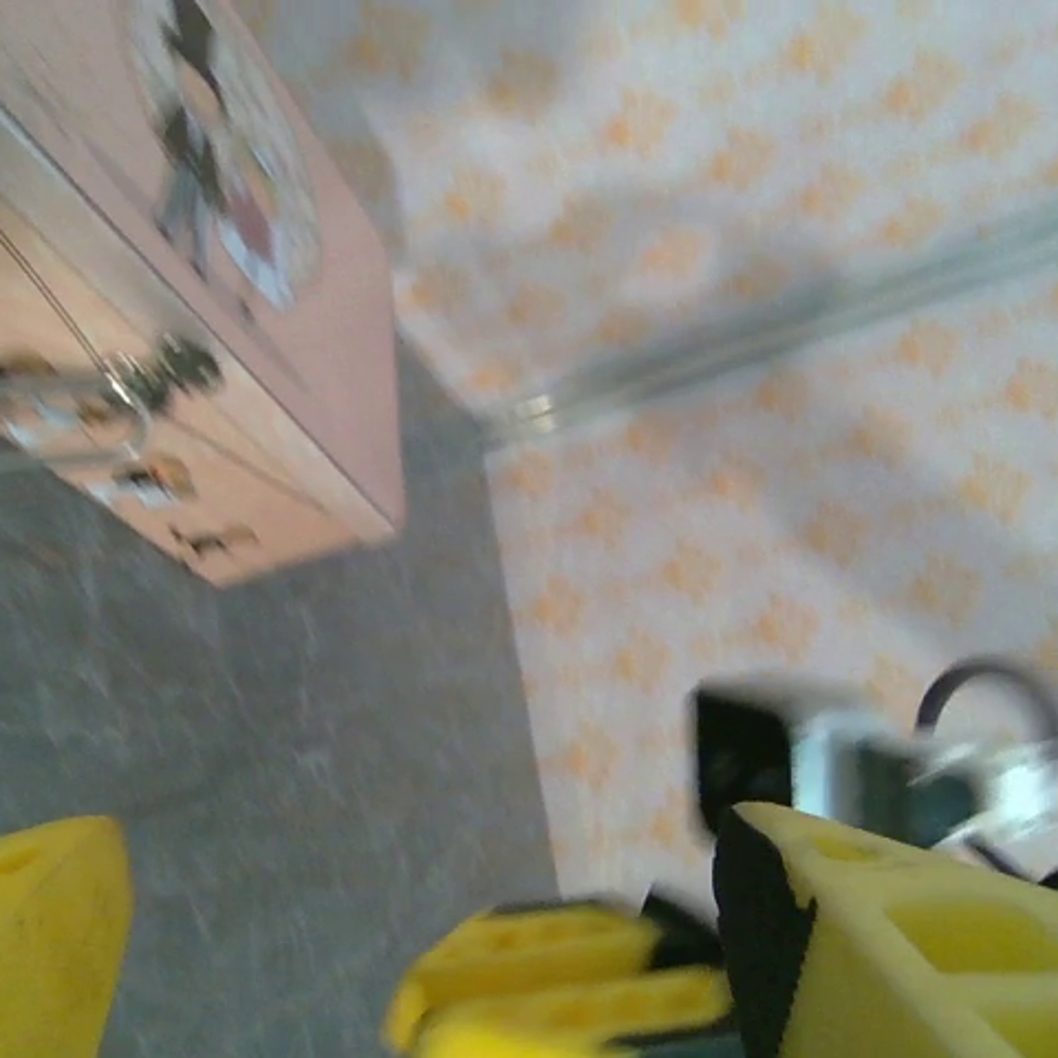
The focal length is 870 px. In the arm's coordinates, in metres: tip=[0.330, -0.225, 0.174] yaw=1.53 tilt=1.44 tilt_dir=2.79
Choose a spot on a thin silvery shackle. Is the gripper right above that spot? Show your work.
Thin silvery shackle: pixel (56, 402)
Spot straight below the gripper: left of the picture
Error right in the picture ≈ 0.012 m
Error up in the picture ≈ 0.168 m
Picture right, in the arm's axes = (cos(yaw), sin(yaw)) = (cos(1.53), sin(1.53)) = (0.041, 0.999)
Picture up, in the arm's axes = (-sin(yaw), cos(yaw)) = (-0.999, 0.041)
Move = error right × picture right + error up × picture up = 0.012 × (0.041, 0.999) + 0.168 × (-0.999, 0.041) = (-0.167, 0.019) m
Goal = tip + move = (0.330, -0.225) + (-0.167, 0.019) = (0.163, -0.206) m
Length of the move = √((-0.167)² + 0.019²) = 0.168 m
Lined up (within 0.02 m)? 0.168 ≥ 0.02, so no
